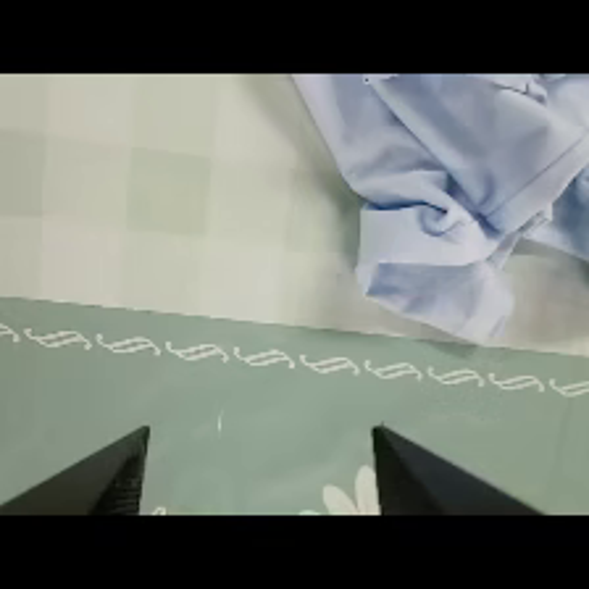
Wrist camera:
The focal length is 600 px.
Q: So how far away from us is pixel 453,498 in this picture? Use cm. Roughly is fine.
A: Roughly 14 cm.
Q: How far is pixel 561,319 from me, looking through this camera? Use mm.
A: Roughly 330 mm.
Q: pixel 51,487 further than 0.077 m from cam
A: Yep.
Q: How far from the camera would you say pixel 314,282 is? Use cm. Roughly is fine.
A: Roughly 32 cm.
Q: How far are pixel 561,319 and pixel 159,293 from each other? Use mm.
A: Roughly 218 mm.
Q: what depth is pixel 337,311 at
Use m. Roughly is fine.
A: Roughly 0.32 m.
